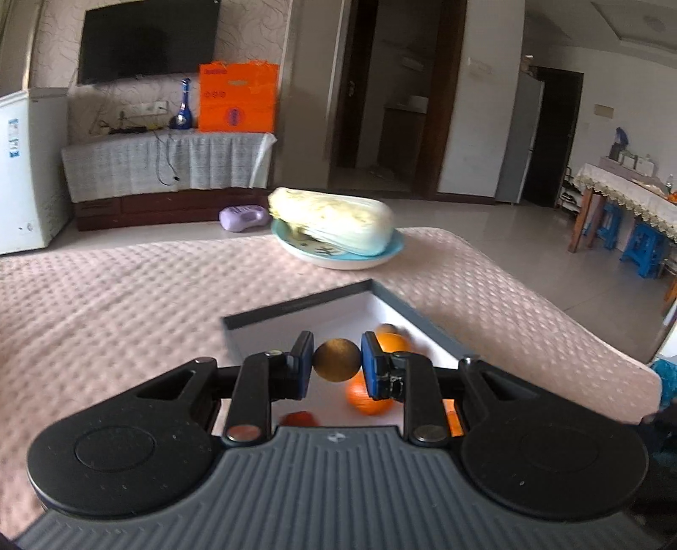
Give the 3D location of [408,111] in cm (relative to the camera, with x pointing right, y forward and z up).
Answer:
(72.5, 294.3, 159.4)

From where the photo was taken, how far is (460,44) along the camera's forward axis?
199.1 cm

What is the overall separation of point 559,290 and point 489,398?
201.9cm

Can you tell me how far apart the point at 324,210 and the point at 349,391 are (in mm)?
287

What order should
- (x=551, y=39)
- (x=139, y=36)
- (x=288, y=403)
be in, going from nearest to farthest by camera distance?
(x=288, y=403)
(x=139, y=36)
(x=551, y=39)

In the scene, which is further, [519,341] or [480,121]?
[480,121]

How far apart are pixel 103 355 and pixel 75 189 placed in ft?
5.475

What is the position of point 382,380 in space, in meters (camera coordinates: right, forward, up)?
(0.015, 0.103, -0.039)

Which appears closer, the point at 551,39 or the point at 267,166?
the point at 267,166

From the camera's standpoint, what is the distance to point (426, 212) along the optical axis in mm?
2427

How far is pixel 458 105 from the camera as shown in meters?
2.282

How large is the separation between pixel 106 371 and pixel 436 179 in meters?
2.736

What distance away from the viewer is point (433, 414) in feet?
0.208

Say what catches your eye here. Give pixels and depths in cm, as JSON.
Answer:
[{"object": "pink quilted tabletop", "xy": [105, 304], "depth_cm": 30.1}, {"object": "blue plate", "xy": [338, 258], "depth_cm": 44.6}, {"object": "red fruit", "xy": [298, 419], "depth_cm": 19.4}, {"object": "small round brown fruit", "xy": [337, 359], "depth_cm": 12.9}, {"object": "napa cabbage", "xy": [334, 219], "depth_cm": 45.0}, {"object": "shallow grey-rimmed white box", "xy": [296, 309], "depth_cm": 30.4}]

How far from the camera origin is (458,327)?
0.354 metres

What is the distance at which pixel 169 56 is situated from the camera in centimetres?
137.7

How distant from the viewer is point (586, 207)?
6.237 feet

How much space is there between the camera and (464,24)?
6.202 feet
